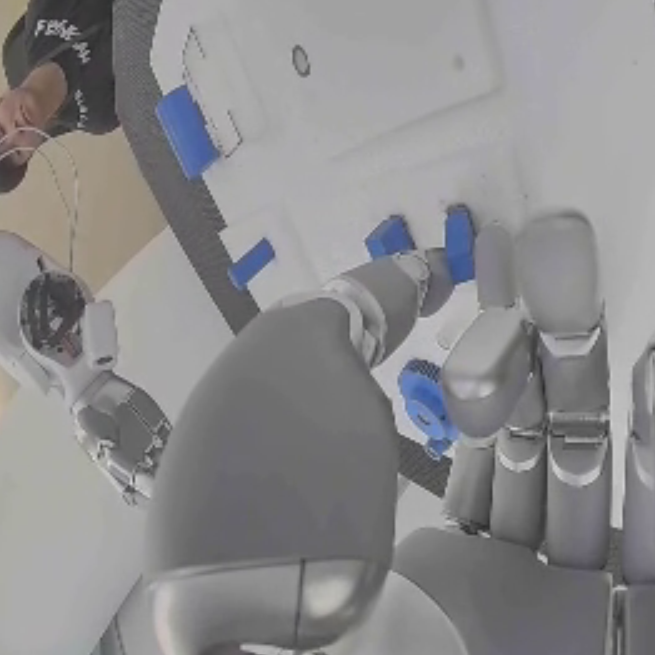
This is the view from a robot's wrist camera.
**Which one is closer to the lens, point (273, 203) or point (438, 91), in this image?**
The nearer one is point (438, 91).

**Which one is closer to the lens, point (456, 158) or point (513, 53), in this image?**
The nearer one is point (513, 53).

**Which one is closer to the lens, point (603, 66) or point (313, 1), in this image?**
The nearer one is point (603, 66).

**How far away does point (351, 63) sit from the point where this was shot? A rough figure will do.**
That's 0.12 m.

